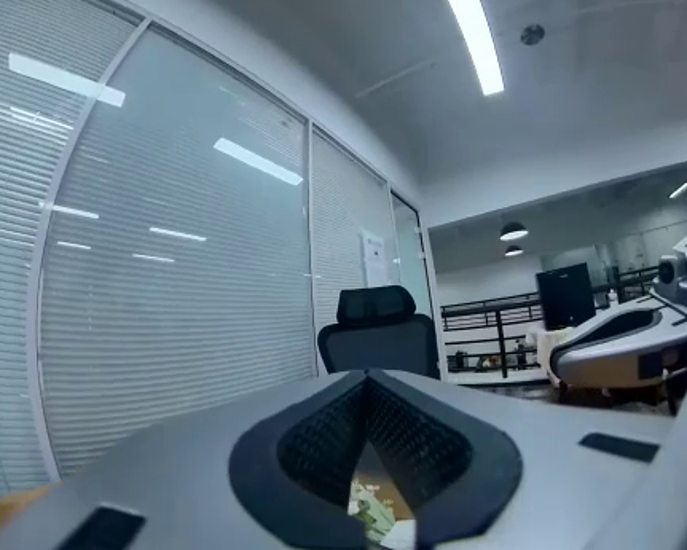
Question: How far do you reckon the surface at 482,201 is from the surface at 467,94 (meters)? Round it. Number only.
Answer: 1.4

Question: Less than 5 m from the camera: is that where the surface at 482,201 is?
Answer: yes

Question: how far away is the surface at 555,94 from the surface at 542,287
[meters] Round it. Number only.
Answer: 2.8

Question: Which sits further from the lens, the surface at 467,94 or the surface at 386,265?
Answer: surface at 467,94

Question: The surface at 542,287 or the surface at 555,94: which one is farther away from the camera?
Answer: surface at 555,94

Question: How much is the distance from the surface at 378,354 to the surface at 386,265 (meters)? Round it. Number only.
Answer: 1.1

